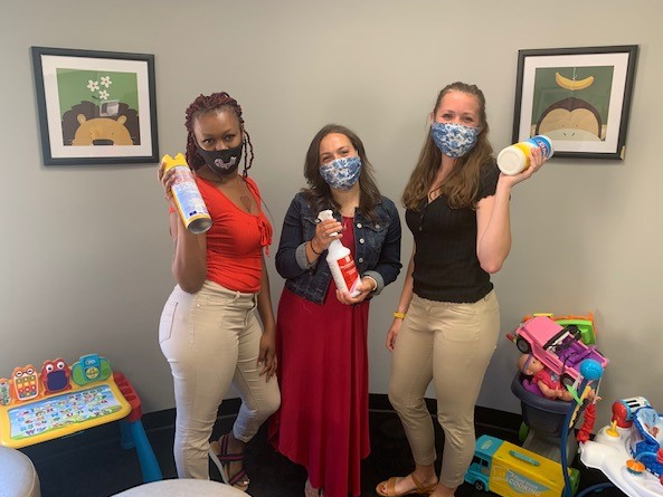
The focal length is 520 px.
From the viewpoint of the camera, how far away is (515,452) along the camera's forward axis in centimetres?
200

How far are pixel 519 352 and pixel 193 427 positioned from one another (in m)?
1.45

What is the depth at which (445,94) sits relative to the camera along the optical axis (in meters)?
1.60

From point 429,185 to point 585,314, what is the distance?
0.99 metres

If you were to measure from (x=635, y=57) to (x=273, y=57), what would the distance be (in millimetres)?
1420

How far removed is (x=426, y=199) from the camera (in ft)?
5.46

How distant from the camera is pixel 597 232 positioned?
2.06 meters

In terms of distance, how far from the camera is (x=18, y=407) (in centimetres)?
187

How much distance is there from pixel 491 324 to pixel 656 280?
0.84 meters

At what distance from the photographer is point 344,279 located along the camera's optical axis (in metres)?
1.60

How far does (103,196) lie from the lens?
2.08 metres

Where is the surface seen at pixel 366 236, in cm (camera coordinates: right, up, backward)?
(11, 4, -172)

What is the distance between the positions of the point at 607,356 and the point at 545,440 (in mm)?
435

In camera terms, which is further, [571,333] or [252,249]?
[571,333]

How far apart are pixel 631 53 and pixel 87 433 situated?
2.64m

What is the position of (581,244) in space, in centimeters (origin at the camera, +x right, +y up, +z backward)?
(102, 2, -210)

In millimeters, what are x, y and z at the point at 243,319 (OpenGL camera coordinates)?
(-283, -230, -1674)

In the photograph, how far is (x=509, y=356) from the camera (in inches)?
92.8

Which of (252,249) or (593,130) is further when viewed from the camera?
(593,130)

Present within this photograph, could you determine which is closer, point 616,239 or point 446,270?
point 446,270

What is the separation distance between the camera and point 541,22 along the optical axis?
2.00m

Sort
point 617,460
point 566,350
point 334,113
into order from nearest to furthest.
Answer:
point 617,460, point 566,350, point 334,113

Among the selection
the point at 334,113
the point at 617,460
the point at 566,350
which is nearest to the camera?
the point at 617,460
